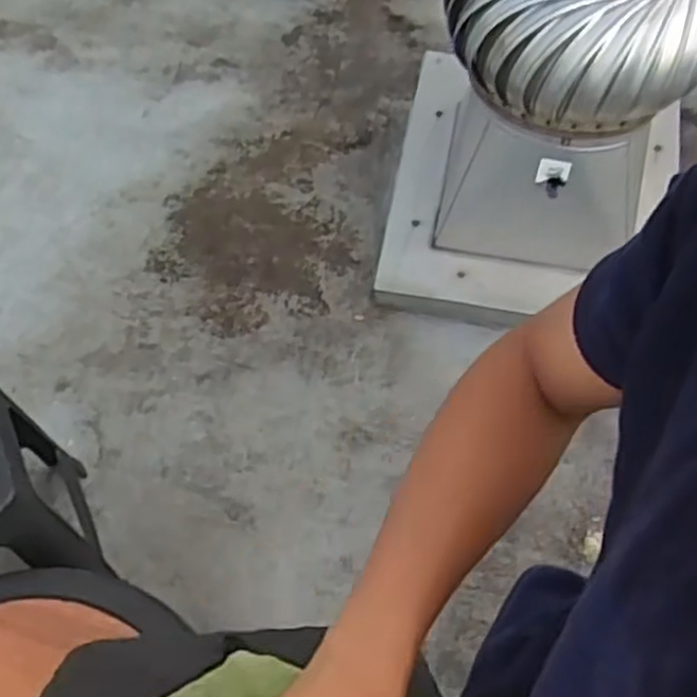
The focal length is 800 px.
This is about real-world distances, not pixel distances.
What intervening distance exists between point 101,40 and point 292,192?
843 millimetres

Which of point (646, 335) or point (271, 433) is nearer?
point (646, 335)

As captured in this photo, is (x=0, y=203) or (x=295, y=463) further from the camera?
(x=0, y=203)

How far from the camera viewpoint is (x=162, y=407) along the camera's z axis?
1.774 m

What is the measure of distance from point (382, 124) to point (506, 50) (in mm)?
890

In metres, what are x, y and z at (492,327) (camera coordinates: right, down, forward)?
(0.348, -0.051, 1.895)

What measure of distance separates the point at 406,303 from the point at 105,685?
139.8 cm

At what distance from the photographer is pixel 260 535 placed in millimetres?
1623

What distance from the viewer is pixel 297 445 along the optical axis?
1.738 metres

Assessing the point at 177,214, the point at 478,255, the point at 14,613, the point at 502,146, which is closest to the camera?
the point at 14,613

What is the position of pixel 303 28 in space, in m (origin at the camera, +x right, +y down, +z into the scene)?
(-0.149, -1.076, 2.640)

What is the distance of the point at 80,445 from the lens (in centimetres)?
170.1

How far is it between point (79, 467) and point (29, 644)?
59.9 cm

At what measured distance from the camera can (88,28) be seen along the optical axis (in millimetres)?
2468

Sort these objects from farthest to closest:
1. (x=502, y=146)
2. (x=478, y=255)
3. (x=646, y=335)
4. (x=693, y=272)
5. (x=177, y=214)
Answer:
1. (x=177, y=214)
2. (x=478, y=255)
3. (x=502, y=146)
4. (x=646, y=335)
5. (x=693, y=272)

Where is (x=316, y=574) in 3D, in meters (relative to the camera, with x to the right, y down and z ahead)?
(-0.060, 0.437, 1.574)

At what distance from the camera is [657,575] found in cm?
29.6

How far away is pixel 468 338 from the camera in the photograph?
1.925 m

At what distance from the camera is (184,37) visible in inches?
97.46

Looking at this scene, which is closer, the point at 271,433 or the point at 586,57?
the point at 586,57

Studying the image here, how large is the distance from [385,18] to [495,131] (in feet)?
4.159

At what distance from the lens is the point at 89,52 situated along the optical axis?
7.937 ft

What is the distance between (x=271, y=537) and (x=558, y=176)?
972 millimetres
